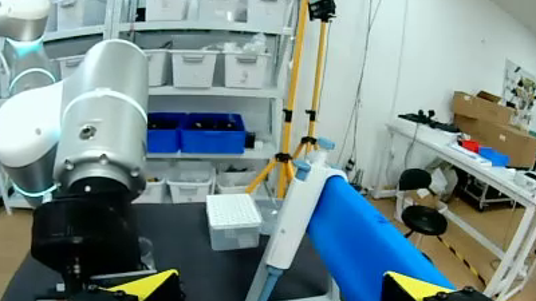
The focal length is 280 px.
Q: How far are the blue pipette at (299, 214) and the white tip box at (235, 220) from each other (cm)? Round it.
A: Around 31 centimeters.
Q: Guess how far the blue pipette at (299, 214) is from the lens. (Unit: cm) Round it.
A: Maybe 28 centimeters.
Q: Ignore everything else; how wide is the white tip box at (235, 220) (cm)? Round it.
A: Best guess: 11 centimeters.
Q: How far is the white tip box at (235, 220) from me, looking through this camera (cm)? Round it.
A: Estimated at 56 centimeters.
